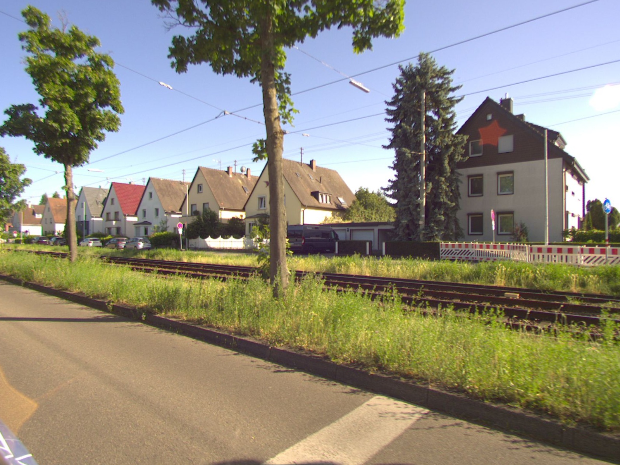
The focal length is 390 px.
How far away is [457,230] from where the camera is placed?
26.4m

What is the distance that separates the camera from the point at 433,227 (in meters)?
25.2

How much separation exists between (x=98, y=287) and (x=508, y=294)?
33.5ft

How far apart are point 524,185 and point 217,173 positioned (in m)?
38.5

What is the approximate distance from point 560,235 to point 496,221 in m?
3.89

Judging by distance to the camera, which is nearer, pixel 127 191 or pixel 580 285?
pixel 580 285

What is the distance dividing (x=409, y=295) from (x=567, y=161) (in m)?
21.5

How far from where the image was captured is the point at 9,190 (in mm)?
19156

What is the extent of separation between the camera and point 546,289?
10.6 metres

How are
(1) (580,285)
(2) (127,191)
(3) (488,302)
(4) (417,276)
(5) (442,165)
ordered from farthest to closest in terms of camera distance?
(2) (127,191), (5) (442,165), (4) (417,276), (1) (580,285), (3) (488,302)

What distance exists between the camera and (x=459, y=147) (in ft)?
86.3

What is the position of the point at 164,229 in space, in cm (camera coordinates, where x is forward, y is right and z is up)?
(4923, -1869, 32)

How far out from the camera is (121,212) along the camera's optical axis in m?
65.9

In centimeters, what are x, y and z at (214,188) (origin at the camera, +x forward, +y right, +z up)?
(5031, -1250, 557)

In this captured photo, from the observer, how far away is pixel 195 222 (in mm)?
42418

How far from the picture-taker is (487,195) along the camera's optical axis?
92.8 ft

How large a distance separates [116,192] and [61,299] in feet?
217

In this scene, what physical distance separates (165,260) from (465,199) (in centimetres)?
2167

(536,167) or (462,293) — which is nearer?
(462,293)

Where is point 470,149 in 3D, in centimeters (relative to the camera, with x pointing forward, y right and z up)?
(2935, 1203, 606)

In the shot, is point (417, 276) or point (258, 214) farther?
point (258, 214)

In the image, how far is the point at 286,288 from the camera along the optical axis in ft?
38.0

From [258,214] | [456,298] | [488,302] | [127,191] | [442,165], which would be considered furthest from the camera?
[127,191]
